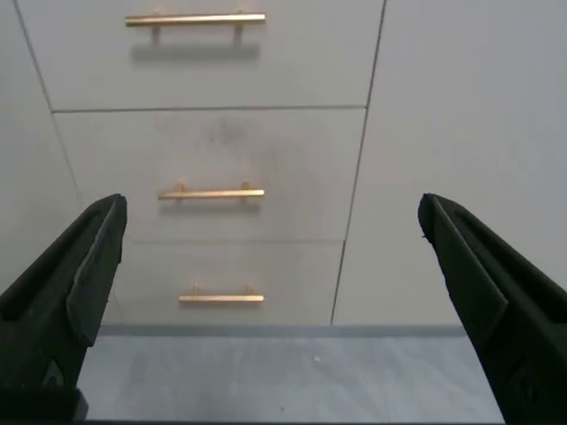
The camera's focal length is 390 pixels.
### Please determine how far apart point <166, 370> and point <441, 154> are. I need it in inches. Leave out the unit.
25.0

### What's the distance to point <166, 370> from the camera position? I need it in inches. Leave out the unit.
30.2

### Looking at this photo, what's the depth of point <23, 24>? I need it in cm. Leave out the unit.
41.4

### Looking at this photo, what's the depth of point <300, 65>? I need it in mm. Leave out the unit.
476

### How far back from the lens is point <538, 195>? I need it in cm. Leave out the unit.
65.5

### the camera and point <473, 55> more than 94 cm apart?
no

